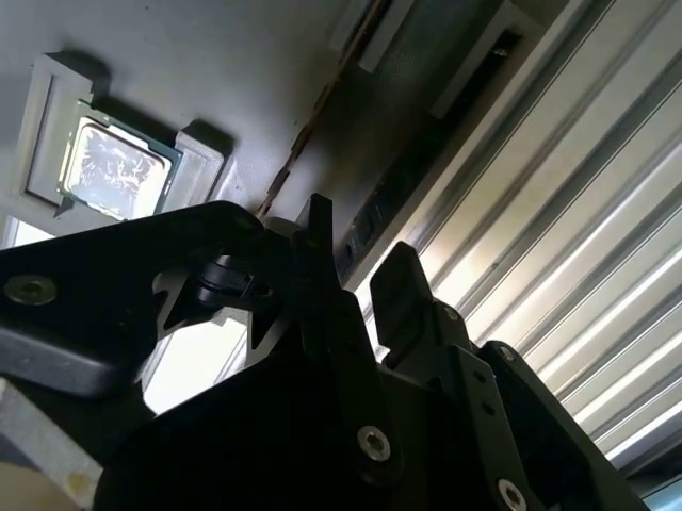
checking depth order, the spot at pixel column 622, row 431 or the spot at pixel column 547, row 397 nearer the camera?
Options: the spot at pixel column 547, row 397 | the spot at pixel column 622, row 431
the spot at pixel column 547, row 397

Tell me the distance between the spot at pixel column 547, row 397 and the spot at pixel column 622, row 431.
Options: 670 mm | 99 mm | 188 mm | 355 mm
188 mm

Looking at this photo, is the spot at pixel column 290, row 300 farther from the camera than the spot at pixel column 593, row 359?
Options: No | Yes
No

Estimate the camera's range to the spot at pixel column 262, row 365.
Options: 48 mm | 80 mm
80 mm

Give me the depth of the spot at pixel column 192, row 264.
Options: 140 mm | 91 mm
91 mm

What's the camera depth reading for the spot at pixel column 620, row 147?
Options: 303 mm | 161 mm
161 mm

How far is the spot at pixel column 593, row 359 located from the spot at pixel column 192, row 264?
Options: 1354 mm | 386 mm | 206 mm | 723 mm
206 mm

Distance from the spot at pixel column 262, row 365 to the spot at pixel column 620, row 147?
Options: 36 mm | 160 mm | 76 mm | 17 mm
160 mm

